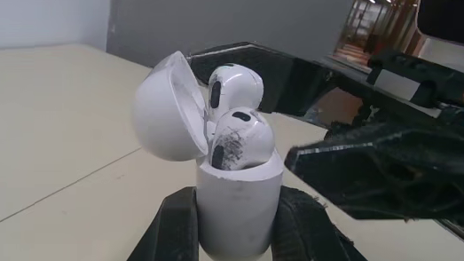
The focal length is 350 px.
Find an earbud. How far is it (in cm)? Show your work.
Position in the image: (243, 141)
Opposite edges: (242, 107), (242, 169)
Apparent size = 169 − 107 = 62 px
Physical size ≈ 1.4 cm
Distance from the camera = focal length × physical size ÷ apparent size = 350 × 1.4 ÷ 62 = 7.9 cm
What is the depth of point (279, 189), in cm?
7.9
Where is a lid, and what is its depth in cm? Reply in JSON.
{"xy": [168, 108], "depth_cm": 7.1}
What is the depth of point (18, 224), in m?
0.252
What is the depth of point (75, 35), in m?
0.822
